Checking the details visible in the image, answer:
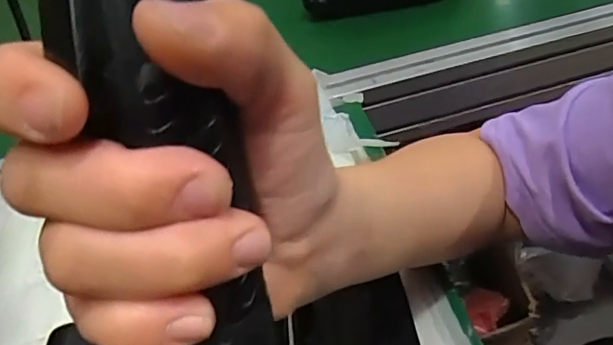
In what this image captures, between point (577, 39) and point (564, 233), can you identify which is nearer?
point (564, 233)

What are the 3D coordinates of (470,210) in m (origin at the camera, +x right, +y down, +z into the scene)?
(0.092, 0.021, 0.289)

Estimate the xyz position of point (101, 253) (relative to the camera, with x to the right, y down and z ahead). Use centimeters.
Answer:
(-4.4, 1.7, 11.9)

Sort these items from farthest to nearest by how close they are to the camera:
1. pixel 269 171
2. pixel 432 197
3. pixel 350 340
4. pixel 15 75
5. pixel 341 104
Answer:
pixel 341 104 → pixel 350 340 → pixel 432 197 → pixel 269 171 → pixel 15 75

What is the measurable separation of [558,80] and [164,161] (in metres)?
0.533

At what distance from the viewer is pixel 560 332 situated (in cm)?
108.0

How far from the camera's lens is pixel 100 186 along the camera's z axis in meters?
0.115

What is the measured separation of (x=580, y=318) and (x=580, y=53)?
2.472ft

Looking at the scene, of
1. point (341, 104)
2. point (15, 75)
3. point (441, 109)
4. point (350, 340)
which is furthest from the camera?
point (441, 109)

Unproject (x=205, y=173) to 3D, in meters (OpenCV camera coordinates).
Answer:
(-0.023, 0.000, 0.121)

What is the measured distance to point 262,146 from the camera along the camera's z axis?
0.147m

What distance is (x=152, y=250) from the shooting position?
119 millimetres

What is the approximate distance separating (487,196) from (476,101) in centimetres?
26.9

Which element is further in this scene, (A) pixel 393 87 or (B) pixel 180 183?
(A) pixel 393 87

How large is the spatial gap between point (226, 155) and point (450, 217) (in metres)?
0.161

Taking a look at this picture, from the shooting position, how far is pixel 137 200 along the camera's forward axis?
0.379ft

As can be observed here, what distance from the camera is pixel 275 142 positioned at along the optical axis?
14.6cm

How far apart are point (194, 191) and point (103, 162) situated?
0.066ft

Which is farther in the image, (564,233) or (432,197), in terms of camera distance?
(564,233)

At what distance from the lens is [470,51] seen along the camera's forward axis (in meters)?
0.515

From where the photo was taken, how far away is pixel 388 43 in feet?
2.291

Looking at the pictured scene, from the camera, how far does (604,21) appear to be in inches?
19.89

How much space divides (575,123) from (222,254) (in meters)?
0.235
